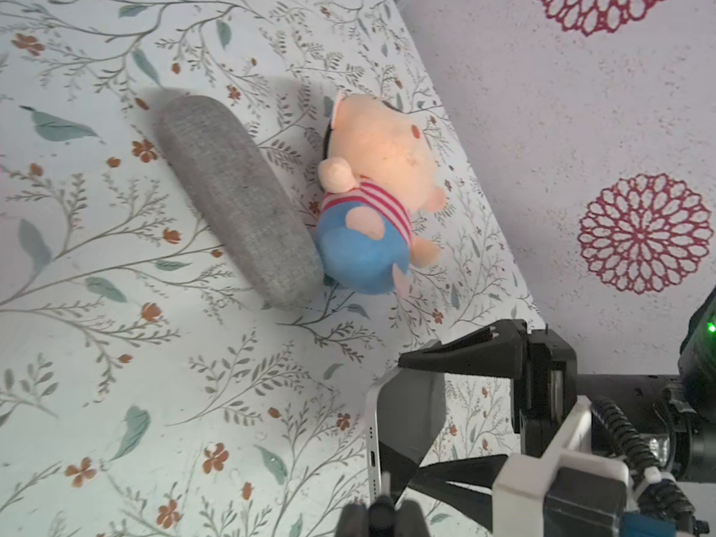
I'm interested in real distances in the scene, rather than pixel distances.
Query: Determine the distance from the spot at <104, 190> to the spot at <76, 528>. Don't use digits.
Result: one hundred seventy-two millimetres
Query: I'd like the distance from the camera to the spot at <334, 515>. Don't use digits.
Result: two hundred seventy-three millimetres
Query: How far are the spot at <66, 107> and the spot at <334, 515> from each other? Don't use digits.
Result: two hundred ninety-six millimetres
Query: In the actual world, the spot at <534, 535> is how far from the spot at <294, 98>? Don't use digits.
Result: three hundred seventy-four millimetres
Query: Does the spot at <545, 383> lie farther from the camera than the spot at <534, 535>?
Result: yes
Query: Depth check: which is nearer the camera, the spot at <76, 528> or the spot at <66, 107>?
Result: the spot at <76, 528>
Query: Range to the spot at <104, 190>? Don't use digits.
Result: two hundred sixty millimetres
Query: Range to the spot at <294, 98>? Don't use digits.
Result: three hundred ninety-seven millimetres
